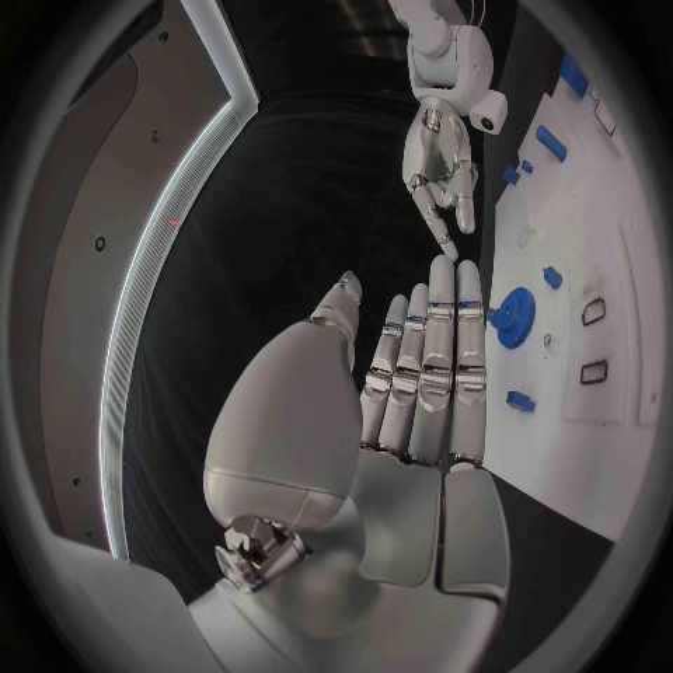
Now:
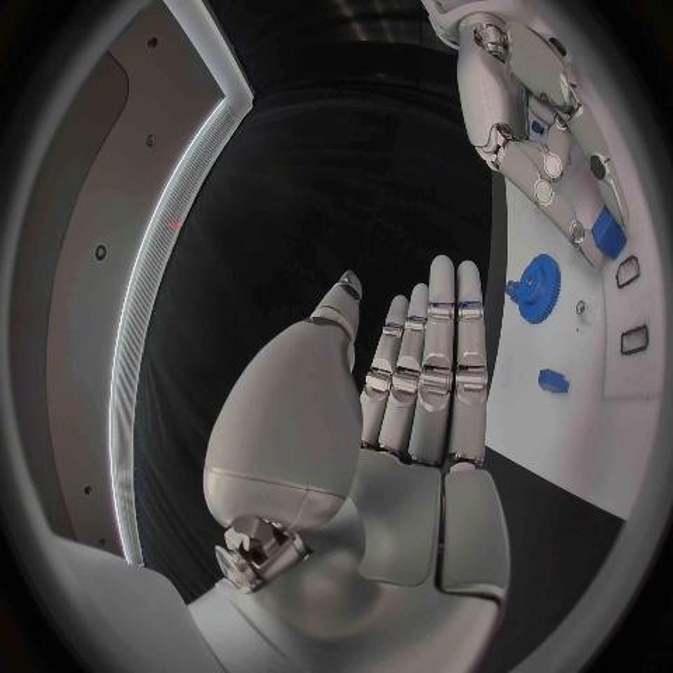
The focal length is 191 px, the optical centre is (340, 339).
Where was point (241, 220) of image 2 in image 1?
[241, 224]
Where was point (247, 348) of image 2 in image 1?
[242, 351]
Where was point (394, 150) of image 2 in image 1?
[393, 168]
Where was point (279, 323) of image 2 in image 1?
[274, 329]
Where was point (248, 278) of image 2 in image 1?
[246, 282]
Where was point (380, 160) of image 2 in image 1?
[379, 177]
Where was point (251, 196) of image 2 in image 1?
[252, 201]
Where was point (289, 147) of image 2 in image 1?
[292, 156]
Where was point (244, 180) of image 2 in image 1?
[246, 184]
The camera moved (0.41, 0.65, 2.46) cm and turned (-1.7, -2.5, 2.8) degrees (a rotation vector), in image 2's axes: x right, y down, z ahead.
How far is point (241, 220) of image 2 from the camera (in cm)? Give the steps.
In image 1: (241, 224)
Lens distortion: too large to triangulate
Depth ~ 76.2 cm
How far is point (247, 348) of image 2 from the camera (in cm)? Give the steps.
In image 1: (242, 351)
Lens distortion: too large to triangulate
Depth ~ 65.8 cm
